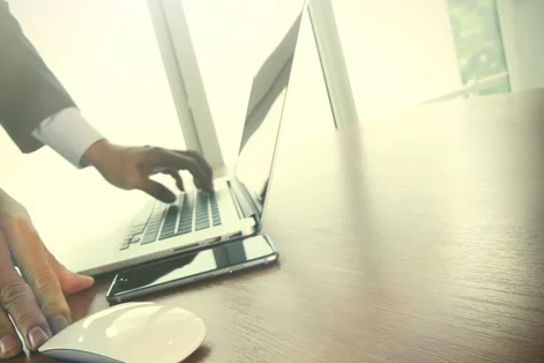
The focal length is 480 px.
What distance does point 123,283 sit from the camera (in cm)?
58

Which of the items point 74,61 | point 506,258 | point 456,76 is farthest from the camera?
point 456,76

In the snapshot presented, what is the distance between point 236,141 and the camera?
84.5 inches

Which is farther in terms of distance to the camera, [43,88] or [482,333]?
[43,88]

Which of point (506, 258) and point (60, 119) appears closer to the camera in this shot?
point (506, 258)

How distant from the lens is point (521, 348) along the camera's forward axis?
263 millimetres

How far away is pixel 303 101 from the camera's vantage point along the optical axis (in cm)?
253

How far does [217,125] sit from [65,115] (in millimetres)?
909

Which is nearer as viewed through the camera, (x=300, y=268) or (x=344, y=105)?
(x=300, y=268)

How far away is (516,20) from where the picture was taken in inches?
103

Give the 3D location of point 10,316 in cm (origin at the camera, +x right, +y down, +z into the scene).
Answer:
(-29, 15, 50)

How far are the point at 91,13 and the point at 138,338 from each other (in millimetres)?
1817

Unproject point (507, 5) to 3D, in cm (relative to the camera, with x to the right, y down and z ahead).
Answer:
(124, -93, 263)

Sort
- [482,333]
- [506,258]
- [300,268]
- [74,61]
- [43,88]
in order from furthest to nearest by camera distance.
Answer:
1. [74,61]
2. [43,88]
3. [300,268]
4. [506,258]
5. [482,333]

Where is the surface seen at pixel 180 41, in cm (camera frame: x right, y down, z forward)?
(-39, -60, 205)

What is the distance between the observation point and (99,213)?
1694 millimetres

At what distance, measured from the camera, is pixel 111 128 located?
1893 millimetres

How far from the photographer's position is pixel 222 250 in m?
0.61

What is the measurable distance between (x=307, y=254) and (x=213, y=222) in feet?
0.82

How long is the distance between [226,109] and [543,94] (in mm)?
1335

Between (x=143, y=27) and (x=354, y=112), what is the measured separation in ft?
3.78

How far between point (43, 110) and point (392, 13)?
2.01 m

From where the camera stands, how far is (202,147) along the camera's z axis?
6.81ft
